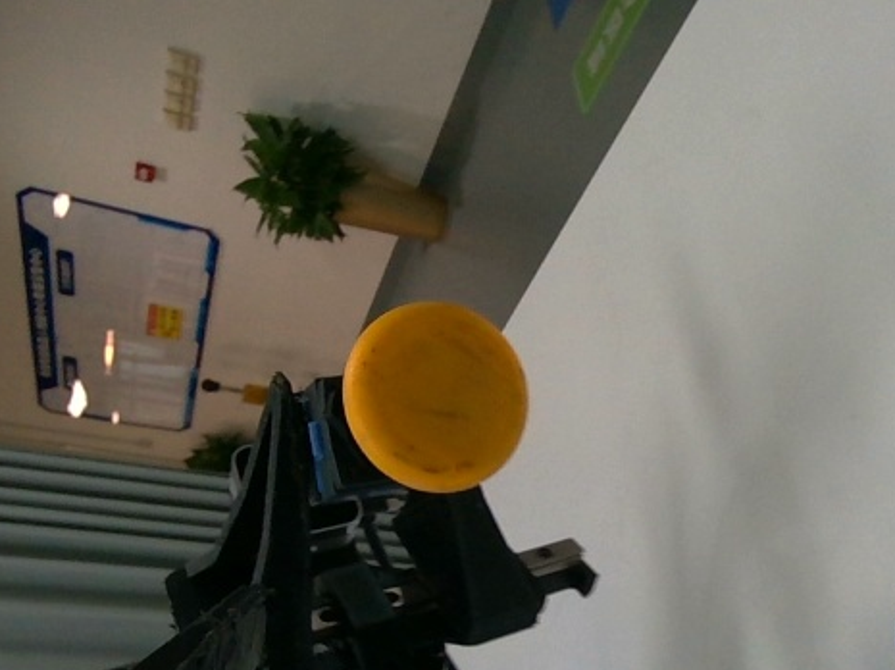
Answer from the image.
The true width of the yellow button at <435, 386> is 4.0 cm.
